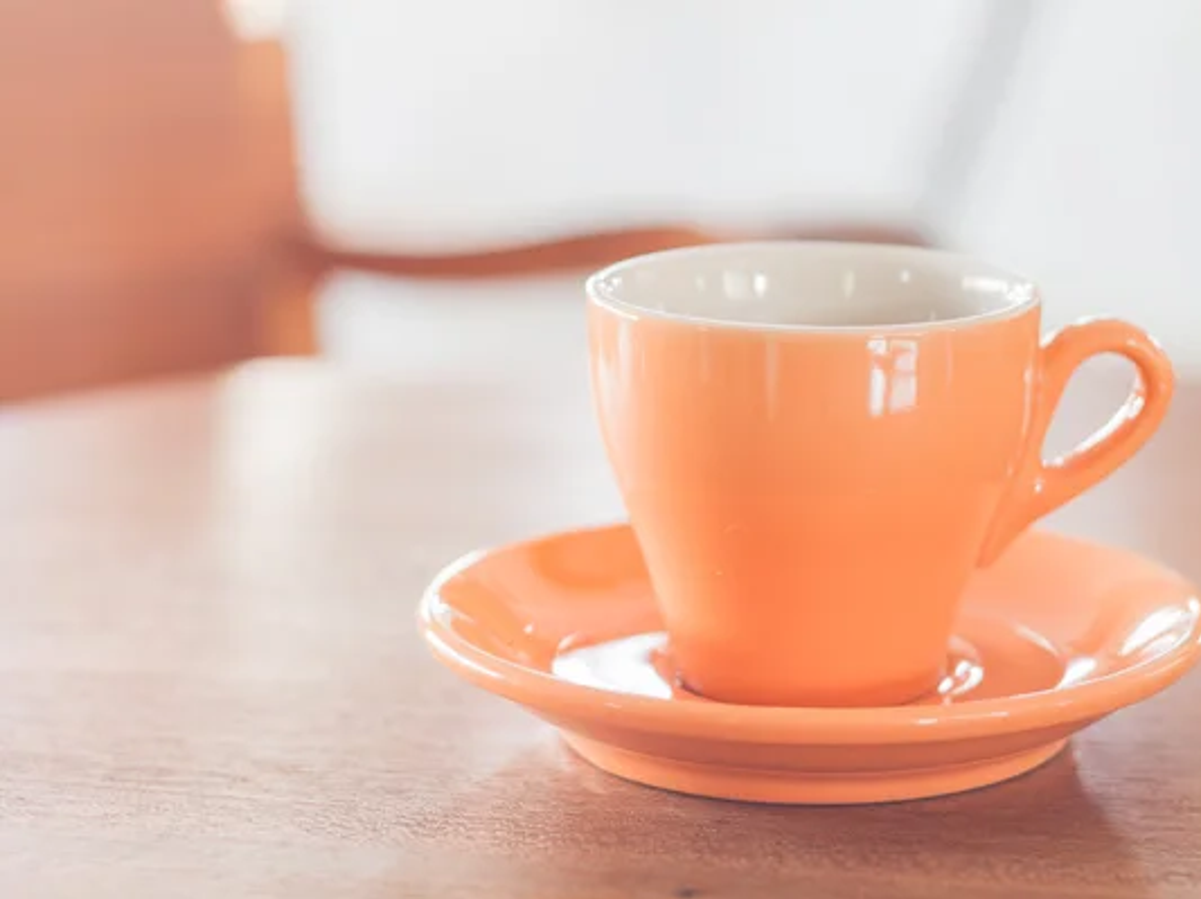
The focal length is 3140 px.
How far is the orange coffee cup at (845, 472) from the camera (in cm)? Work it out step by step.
Edge pixels: (594, 392), (1173, 392)
Physical span ≈ 9.7 cm
Apparent span = 1173 − 594 = 579 px
Depth = focal length × physical span ÷ apparent span = 3140 × 9.7 ÷ 579 = 52.6 cm
